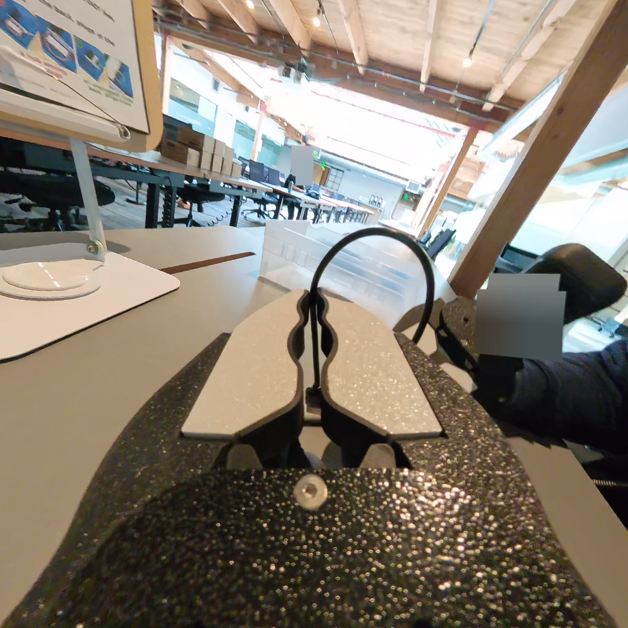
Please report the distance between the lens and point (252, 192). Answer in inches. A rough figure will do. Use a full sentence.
The estimated depth of point (252, 192) from the camera is 113 inches.
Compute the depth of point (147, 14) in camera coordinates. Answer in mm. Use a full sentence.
From the lens, point (147, 14) is about 318 millimeters away.
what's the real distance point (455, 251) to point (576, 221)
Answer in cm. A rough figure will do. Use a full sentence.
The actual distance between point (455, 251) and point (576, 221) is close to 193 centimeters.
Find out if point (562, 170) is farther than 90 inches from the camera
yes
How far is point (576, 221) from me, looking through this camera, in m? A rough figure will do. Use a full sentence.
In camera coordinates, point (576, 221) has a depth of 3.04 meters.
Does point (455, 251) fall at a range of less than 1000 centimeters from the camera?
yes
